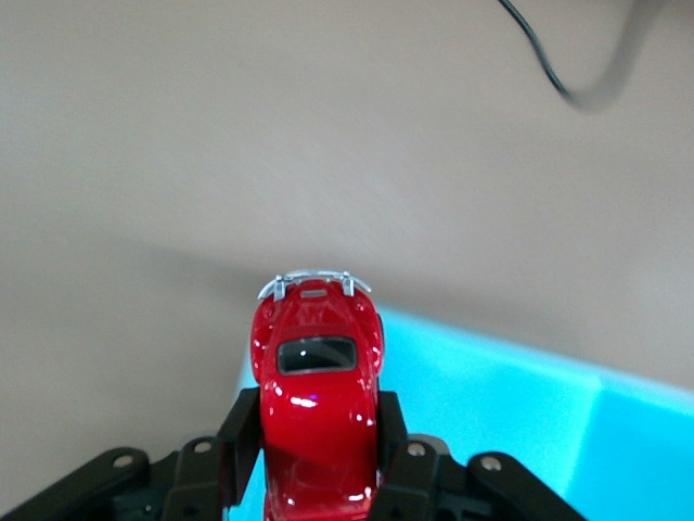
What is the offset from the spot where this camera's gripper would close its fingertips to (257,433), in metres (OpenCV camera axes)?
(-0.022, 0.001, -0.015)

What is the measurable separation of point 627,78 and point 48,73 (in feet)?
1.339

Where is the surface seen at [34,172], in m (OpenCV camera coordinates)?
(-0.223, -0.064, 0.294)

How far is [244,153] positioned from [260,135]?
0.68 inches

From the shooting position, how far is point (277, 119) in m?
0.294

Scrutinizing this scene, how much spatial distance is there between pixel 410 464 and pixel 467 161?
0.768 feet

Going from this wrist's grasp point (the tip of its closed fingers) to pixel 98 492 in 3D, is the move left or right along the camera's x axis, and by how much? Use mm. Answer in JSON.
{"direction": "left", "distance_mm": 48}

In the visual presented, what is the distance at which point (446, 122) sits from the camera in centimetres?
29.5

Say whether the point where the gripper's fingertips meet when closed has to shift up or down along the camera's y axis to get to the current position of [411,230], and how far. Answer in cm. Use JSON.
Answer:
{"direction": "up", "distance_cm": 8.2}

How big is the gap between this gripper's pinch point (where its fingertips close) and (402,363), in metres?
0.143

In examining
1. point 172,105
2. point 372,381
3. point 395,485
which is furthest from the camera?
point 172,105

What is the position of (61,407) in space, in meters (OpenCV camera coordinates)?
(-0.208, 0.105, 0.300)

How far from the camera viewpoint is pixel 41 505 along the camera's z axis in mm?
93

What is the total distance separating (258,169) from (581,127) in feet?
0.758

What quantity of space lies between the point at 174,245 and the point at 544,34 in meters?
0.302

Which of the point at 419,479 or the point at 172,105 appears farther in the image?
the point at 172,105

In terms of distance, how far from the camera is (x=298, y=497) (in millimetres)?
121

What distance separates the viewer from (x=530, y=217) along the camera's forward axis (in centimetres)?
29.8

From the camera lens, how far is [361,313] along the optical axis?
0.473 ft

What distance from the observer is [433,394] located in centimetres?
29.9

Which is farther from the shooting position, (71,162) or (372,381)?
(71,162)

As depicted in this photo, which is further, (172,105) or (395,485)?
(172,105)

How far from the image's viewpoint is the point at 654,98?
0.970 ft

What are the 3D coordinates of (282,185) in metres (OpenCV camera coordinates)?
(-0.047, -0.054, 0.295)

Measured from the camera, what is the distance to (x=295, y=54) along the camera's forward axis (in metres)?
0.292

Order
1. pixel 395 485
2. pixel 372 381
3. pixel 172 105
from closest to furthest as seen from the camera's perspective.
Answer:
pixel 395 485, pixel 372 381, pixel 172 105

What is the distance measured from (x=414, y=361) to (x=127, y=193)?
23.6 cm
